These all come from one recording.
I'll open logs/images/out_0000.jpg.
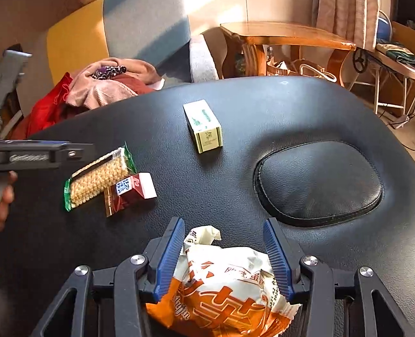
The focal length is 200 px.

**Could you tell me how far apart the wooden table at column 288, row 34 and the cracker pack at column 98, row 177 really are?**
76.8 centimetres

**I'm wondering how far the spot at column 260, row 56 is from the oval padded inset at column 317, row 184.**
64.3 centimetres

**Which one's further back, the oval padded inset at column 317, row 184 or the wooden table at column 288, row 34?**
the wooden table

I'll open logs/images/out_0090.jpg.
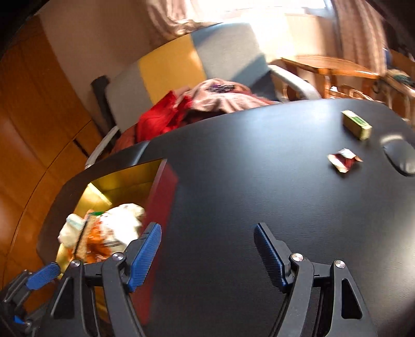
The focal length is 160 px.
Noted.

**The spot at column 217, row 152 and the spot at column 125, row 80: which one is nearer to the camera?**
the spot at column 217, row 152

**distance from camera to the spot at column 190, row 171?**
31.4 centimetres

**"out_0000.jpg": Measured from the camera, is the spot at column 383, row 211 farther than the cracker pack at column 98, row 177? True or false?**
false

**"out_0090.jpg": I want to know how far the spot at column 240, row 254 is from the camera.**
17.8 centimetres

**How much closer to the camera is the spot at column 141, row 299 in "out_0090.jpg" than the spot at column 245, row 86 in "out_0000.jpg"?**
19.3 centimetres

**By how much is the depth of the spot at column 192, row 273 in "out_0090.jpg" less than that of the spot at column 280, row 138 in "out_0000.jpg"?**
5.8 centimetres

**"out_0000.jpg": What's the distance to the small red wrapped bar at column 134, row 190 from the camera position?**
19.0 centimetres

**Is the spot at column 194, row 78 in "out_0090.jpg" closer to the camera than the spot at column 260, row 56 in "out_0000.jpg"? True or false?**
false

